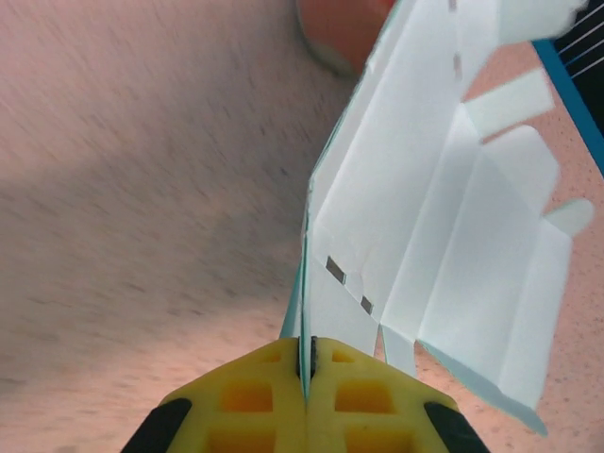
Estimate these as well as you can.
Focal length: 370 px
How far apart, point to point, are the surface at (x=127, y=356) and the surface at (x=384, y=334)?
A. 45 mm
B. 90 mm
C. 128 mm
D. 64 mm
C
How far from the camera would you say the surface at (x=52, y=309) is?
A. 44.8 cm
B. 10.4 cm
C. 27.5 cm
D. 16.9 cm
D
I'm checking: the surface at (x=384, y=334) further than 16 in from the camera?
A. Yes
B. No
B
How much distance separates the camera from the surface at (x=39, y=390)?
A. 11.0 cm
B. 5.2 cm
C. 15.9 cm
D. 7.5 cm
C
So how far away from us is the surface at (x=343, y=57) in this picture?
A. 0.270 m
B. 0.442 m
A
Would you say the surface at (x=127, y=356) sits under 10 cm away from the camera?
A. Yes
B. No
B
